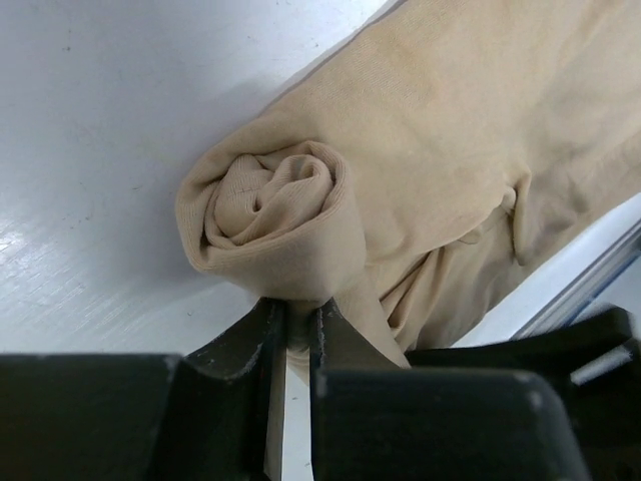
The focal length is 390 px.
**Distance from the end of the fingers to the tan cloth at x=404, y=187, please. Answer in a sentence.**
From the end effector fingertips to the tan cloth at x=404, y=187 it is 6.2 cm.

